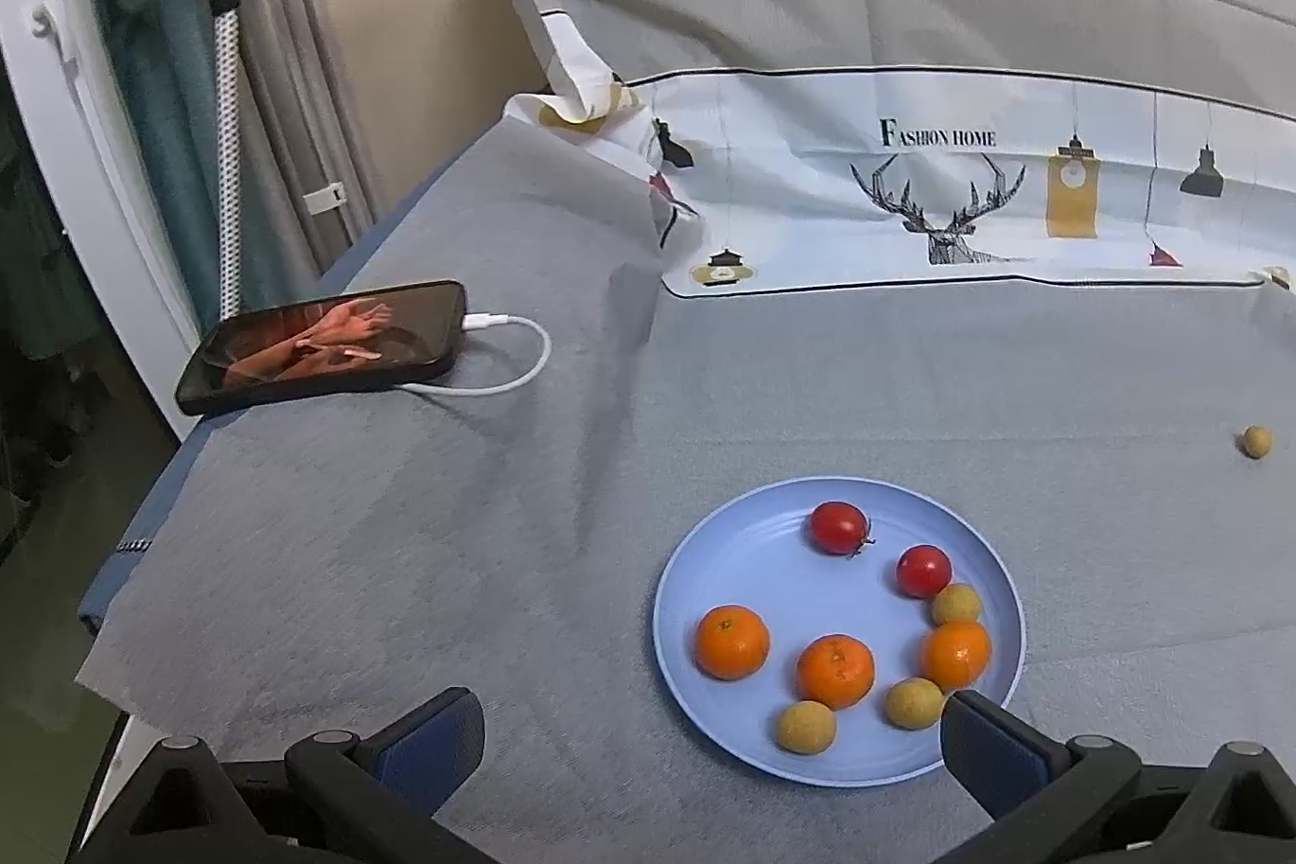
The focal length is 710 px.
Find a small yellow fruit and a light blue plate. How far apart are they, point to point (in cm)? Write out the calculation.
Small yellow fruit: at (808, 728), depth ≈ 32.8 cm
Light blue plate: at (749, 553), depth ≈ 42.0 cm
Gap across the image ≈ 8.5 cm
Depth gap = 42.0 - 32.8 = 9.2 cm
Straight-line distance = √(gap across the image² + depth gap²) = √(8.5² + 9.2²) = 12.5 cm
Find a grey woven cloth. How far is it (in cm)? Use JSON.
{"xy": [350, 556], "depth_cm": 25.9}
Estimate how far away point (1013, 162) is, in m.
0.631
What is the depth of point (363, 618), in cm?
25.0
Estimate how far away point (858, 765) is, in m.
0.329
